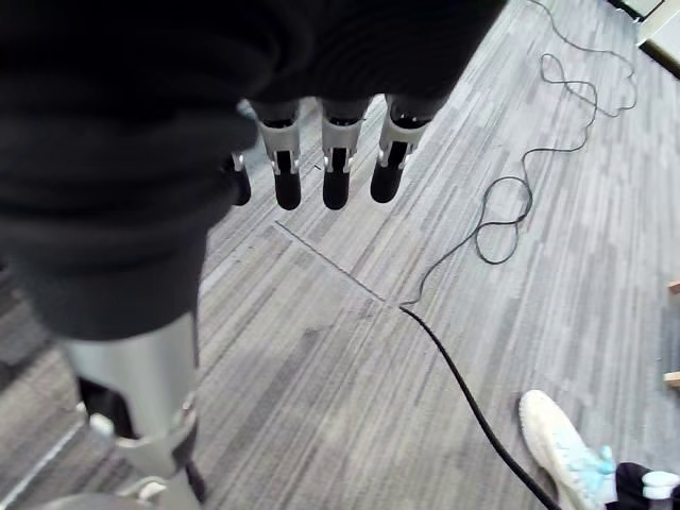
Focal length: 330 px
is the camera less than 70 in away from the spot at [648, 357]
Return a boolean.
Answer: True
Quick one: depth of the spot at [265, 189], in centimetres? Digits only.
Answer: 66.5
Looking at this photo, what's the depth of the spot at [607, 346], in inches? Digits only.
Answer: 29.0
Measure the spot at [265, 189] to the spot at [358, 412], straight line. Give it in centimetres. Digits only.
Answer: 45.0
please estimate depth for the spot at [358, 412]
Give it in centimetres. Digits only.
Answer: 53.8
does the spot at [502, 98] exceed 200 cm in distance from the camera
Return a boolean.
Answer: False
